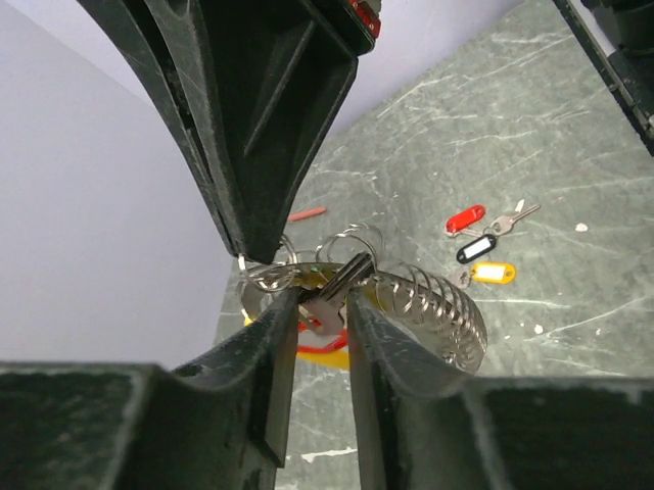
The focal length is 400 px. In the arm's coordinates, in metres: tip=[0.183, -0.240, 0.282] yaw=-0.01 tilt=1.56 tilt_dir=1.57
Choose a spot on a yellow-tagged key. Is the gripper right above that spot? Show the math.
Yellow-tagged key: pixel (498, 273)
Going straight down, the gripper lands at: (329, 298)
Error right in the picture ≈ -0.022 m (measured in the arm's xy plane; from this camera angle, the point appears right of the landing spot)
Error up in the picture ≈ 0.163 m
Picture right, in the arm's axes = (cos(yaw), sin(yaw)) = (cos(-0.01), sin(-0.01)) = (1.000, -0.010)
Picture up, in the arm's axes = (-sin(yaw), cos(yaw)) = (0.010, 1.000)
Move = error right × picture right + error up × picture up = -0.022 × (1.000, -0.010) + 0.163 × (0.010, 1.000) = (-0.020, 0.163) m
New position = tip + move = (0.183, -0.240) + (-0.020, 0.163) = (0.163, -0.077) m
Distance to move = √((-0.020)² + 0.163²) = 0.164 m
Lined up (within 0.02 m)? 0.164 ≥ 0.02, so no
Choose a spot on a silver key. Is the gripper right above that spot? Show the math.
Silver key: pixel (501, 227)
Going straight down, the gripper lands at: (329, 298)
Error right in the picture ≈ -0.004 m
Error up in the picture ≈ 0.217 m
Picture right, in the arm's axes = (cos(yaw), sin(yaw)) = (cos(-0.01), sin(-0.01)) = (1.000, -0.010)
Picture up, in the arm's axes = (-sin(yaw), cos(yaw)) = (0.010, 1.000)
Move = error right × picture right + error up × picture up = -0.004 × (1.000, -0.010) + 0.217 × (0.010, 1.000) = (-0.002, 0.217) m
New position = tip + move = (0.183, -0.240) + (-0.002, 0.217) = (0.181, -0.023) m
Distance to move = √((-0.002)² + 0.217²) = 0.217 m
Lined up (within 0.02 m)? 0.217 ≥ 0.02, so no
